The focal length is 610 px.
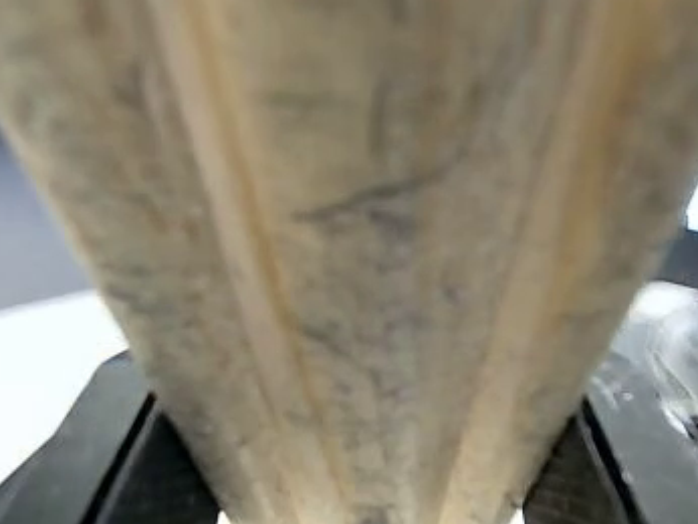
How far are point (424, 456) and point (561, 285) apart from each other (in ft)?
0.085

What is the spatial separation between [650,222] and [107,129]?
3.8 cm

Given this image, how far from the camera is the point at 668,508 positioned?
0.052 meters

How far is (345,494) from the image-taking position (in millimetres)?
70

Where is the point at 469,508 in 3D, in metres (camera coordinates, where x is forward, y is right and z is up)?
(0.073, 0.015, -0.031)

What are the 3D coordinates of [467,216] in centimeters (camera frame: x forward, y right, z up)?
(4.1, 0.8, 0.3)

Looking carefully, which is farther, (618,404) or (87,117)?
(618,404)

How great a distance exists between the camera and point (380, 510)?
0.072m

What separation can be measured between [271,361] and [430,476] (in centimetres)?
2.5

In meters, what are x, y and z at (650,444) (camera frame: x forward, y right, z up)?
(0.059, 0.030, -0.018)

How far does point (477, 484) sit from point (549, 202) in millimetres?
41

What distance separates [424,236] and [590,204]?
12mm

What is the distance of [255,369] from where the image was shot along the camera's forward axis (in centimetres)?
5.5

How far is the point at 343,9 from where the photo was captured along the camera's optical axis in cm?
3.3

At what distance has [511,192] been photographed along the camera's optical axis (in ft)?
0.134

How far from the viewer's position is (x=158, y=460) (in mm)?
64

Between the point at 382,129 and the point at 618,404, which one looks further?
the point at 618,404

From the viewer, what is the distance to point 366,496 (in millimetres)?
69

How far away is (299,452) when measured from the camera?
6.4 cm
